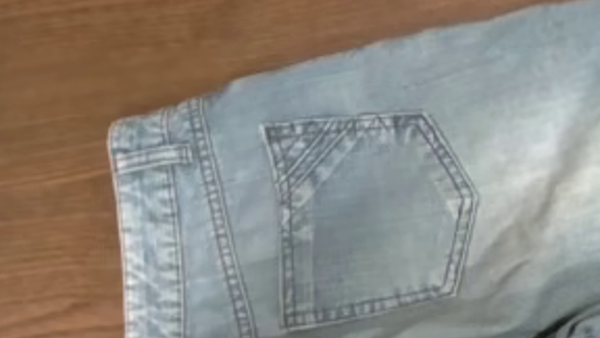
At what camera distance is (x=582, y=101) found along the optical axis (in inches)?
16.60

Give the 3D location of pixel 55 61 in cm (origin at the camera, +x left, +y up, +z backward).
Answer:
(17.4, 7.7, -49.9)

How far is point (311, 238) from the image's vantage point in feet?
1.437

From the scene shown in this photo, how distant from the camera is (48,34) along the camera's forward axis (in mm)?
504

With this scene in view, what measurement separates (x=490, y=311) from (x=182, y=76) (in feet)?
0.850

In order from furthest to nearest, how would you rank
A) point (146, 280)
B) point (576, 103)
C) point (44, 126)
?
point (44, 126), point (146, 280), point (576, 103)

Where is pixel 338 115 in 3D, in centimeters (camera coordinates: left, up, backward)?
(-2.6, 3.5, -45.1)

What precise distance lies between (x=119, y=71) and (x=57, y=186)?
90 mm

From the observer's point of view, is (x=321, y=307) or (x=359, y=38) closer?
(x=321, y=307)

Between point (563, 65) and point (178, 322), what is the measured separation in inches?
11.81

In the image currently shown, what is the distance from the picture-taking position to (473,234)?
419 mm

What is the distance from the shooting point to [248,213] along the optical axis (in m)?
0.449

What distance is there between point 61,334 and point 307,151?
0.657 feet

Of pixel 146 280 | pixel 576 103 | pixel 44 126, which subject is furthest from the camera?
pixel 44 126

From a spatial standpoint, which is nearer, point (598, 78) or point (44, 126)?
point (598, 78)

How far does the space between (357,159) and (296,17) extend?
0.110m

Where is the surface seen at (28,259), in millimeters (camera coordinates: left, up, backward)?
(182, -61, -472)

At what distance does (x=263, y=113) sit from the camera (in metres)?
0.461

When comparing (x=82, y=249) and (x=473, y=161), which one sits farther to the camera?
(x=82, y=249)

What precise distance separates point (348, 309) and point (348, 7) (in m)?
0.203

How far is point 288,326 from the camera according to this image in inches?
16.93

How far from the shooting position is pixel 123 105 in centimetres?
48.2

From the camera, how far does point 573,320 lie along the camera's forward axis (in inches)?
15.65
